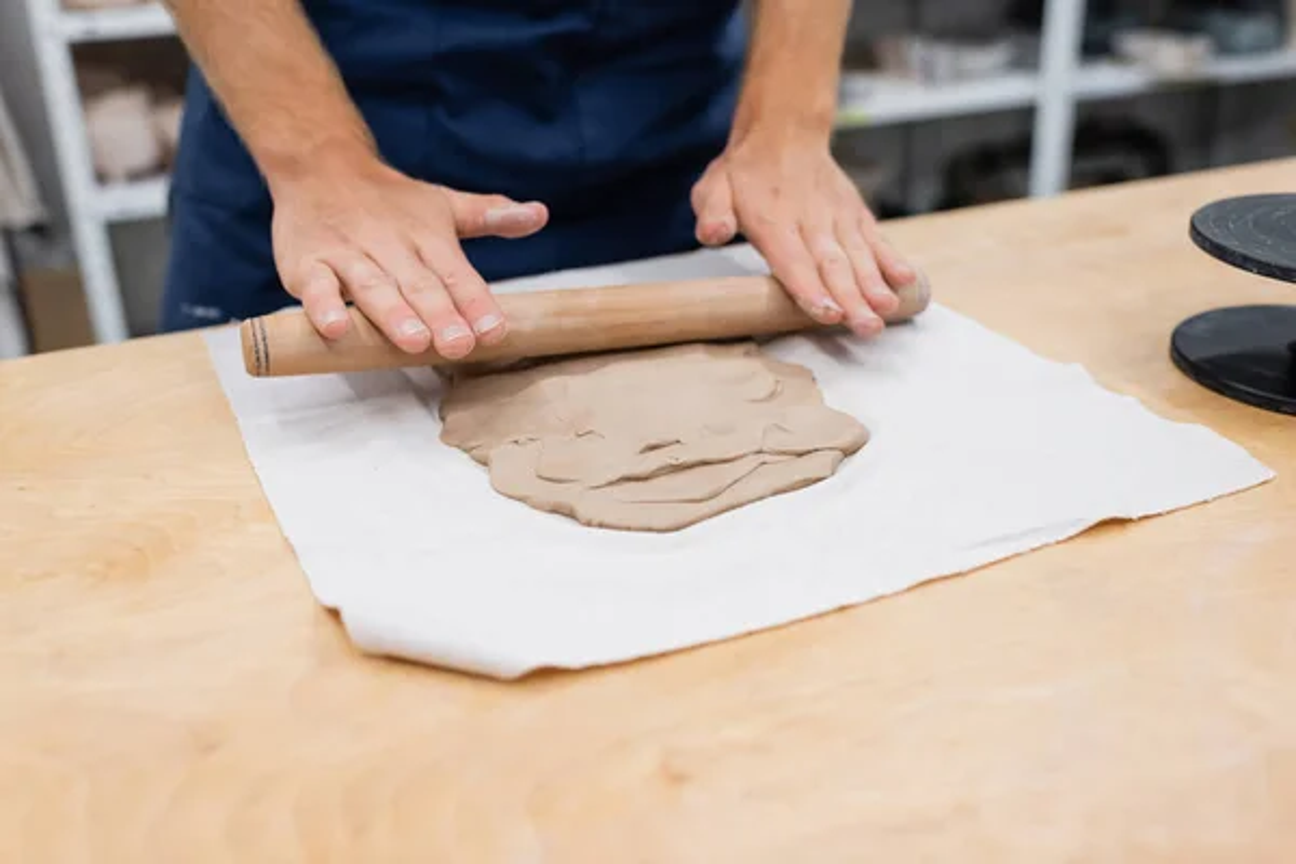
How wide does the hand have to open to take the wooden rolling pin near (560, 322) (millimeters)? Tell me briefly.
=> roughly 39mm
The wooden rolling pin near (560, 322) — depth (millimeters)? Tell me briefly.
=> It's 1116mm away.
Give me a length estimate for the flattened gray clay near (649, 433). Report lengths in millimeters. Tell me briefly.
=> close to 238mm
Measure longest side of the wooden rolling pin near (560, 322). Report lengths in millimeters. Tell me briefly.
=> It's 412mm long.
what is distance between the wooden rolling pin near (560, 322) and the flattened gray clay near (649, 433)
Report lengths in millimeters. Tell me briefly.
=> Approximately 108mm.
